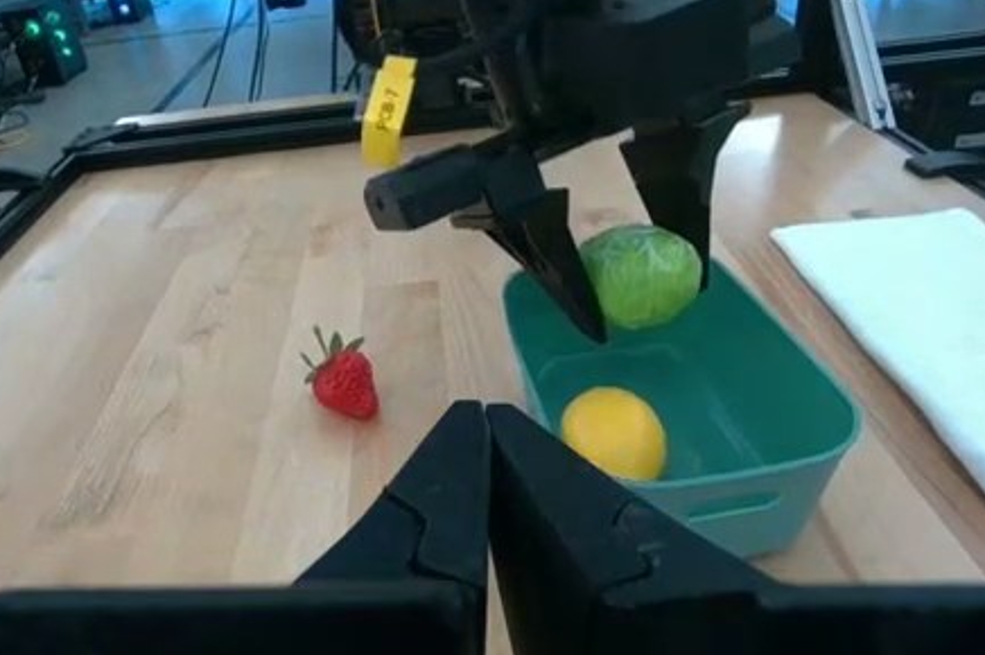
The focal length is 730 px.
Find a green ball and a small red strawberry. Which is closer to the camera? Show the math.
Green ball: at (640, 260), depth ≈ 29.0 cm
Small red strawberry: at (340, 378), depth ≈ 36.5 cm
Comparison: 29.0 < 36.5
Closer: green ball
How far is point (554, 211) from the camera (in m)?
0.273
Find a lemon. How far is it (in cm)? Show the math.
Pixel: (611, 430)
Edge pixels: (573, 402), (663, 462)
Size in the image = √((663 - 573)² + (462 - 402)²) = 108 px
Physical size ≈ 4.2 cm
Distance = focal length × physical size / size in the image = 730 × 4.2 / 108 = 28.4 cm
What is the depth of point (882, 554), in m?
0.269
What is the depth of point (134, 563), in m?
0.307
